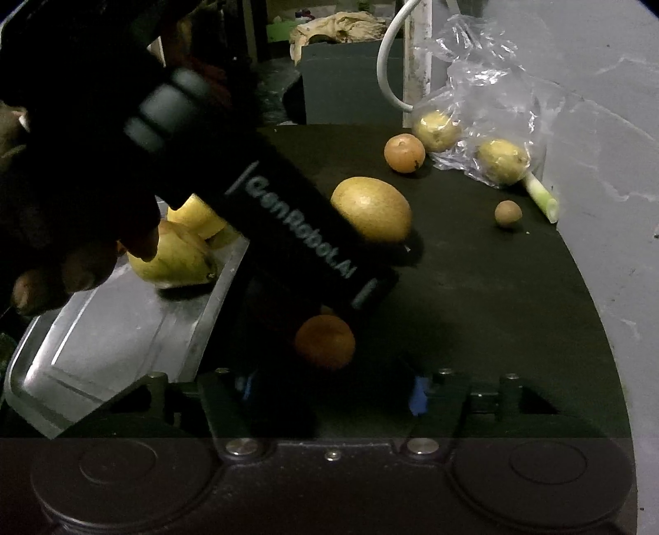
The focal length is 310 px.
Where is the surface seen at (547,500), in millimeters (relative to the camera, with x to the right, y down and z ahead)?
(36, 37, 33)

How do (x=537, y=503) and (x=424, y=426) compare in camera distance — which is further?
(x=424, y=426)

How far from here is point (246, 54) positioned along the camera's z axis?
1231mm

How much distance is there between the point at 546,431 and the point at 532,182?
1.086ft

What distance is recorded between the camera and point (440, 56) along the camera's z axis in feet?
1.018

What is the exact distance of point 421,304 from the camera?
0.666 ft

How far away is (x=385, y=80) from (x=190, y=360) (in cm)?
58.5

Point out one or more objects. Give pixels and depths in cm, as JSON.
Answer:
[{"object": "tray", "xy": [103, 329], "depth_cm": 19.6}]

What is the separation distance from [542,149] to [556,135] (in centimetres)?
2.9

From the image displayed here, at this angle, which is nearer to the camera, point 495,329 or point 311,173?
point 495,329

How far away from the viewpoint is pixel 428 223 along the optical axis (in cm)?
26.5

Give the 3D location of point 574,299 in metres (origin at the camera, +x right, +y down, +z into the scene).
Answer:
(0.196, 0.013, 0.194)

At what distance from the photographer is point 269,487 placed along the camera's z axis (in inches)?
1.72

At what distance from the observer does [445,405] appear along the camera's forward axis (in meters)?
0.074

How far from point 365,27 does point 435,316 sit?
1403mm

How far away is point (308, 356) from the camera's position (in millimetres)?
153

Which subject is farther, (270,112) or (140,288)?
(270,112)
